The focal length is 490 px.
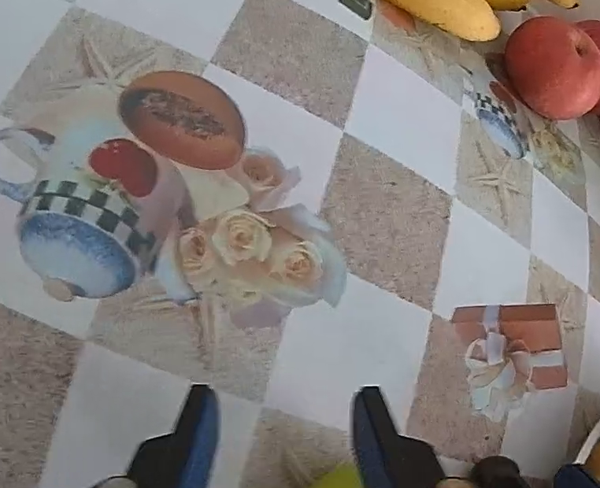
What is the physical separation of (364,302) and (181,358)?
0.256 feet

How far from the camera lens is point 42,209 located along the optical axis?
14.7 cm

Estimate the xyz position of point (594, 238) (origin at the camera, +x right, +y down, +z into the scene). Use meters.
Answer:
(0.209, -0.006, 0.298)

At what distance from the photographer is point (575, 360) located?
25.5 cm

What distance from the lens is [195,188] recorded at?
0.576ft

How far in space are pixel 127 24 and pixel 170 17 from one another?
20 millimetres

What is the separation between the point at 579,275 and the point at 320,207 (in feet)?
0.64

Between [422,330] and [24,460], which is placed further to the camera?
[422,330]

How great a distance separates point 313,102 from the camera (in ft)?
0.69

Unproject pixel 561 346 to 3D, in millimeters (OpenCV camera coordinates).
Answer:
(154, 58, 251)

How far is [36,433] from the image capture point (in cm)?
12.8

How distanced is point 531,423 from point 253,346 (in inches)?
6.41

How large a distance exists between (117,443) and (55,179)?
9.2 centimetres

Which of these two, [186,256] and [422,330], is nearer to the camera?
[186,256]

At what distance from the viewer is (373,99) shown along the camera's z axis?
0.742 ft

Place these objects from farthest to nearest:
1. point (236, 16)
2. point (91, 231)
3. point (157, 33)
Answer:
point (236, 16) → point (157, 33) → point (91, 231)

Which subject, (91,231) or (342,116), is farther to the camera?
(342,116)

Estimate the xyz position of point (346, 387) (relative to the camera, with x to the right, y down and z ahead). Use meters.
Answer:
(0.019, 0.056, 0.182)

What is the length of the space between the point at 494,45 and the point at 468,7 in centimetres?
7.0

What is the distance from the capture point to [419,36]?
0.26 m

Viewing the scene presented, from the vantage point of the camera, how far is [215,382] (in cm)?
16.0

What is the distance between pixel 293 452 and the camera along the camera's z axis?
0.17 m

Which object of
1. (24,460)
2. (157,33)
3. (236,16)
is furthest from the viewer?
(236,16)
